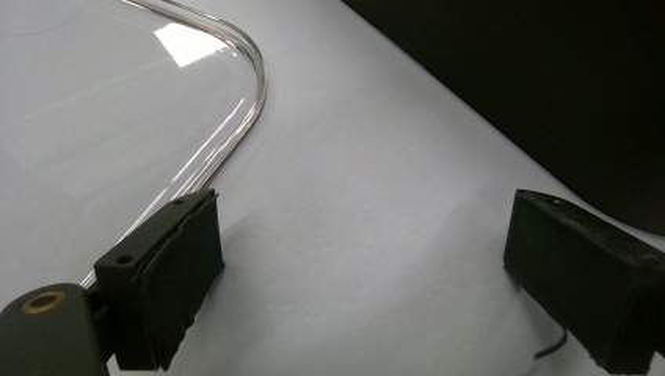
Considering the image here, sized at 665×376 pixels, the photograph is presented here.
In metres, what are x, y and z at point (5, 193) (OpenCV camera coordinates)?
(-0.107, 0.002, 0.110)

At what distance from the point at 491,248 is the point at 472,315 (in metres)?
0.021

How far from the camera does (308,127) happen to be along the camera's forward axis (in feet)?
0.398

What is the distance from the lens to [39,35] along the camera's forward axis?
0.146 metres

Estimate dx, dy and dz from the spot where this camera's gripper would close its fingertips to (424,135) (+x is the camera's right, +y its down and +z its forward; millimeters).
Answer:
(23, -26, 6)

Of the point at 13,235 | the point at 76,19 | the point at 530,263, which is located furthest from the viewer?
the point at 76,19

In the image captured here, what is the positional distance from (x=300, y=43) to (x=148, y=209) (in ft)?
0.289

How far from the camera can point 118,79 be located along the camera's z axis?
0.133 metres

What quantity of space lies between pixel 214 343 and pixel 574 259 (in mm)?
87

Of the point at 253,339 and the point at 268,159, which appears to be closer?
the point at 253,339

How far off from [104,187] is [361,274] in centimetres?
8.8

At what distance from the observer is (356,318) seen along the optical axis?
0.092 meters

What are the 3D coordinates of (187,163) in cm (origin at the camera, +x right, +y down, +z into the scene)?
(-4.9, -0.8, 11.5)

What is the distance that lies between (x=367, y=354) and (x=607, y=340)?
51mm

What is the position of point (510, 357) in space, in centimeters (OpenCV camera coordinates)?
(4.6, 4.4, 8.7)

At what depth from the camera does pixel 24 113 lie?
12.6cm

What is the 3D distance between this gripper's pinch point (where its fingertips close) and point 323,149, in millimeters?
25

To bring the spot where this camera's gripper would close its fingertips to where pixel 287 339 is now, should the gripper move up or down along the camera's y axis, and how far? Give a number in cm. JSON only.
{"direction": "down", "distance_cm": 3.2}

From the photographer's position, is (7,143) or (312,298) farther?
(7,143)

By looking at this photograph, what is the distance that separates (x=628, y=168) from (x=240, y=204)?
0.109m

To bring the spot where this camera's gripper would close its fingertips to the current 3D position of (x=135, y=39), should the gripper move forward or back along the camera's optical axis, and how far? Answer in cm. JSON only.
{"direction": "forward", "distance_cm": 3.0}

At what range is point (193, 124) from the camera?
12.3 cm

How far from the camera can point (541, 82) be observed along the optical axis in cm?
9.6

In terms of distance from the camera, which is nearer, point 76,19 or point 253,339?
point 253,339

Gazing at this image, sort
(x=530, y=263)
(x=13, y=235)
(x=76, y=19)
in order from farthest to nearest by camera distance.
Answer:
1. (x=76, y=19)
2. (x=13, y=235)
3. (x=530, y=263)

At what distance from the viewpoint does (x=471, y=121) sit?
0.122 meters

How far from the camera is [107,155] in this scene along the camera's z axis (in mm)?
117
